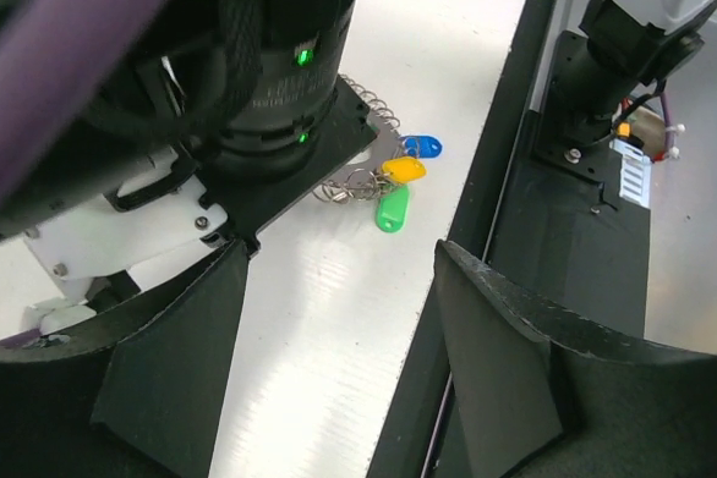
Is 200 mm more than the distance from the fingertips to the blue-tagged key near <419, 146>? No
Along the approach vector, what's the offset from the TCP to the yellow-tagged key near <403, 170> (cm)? 16.4 cm along the approach axis.
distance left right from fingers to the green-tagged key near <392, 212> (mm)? It's 39 mm right.
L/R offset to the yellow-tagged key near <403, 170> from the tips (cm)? It's 4.6 cm right.
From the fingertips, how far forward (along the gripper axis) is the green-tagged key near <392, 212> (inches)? About 5.8 in.
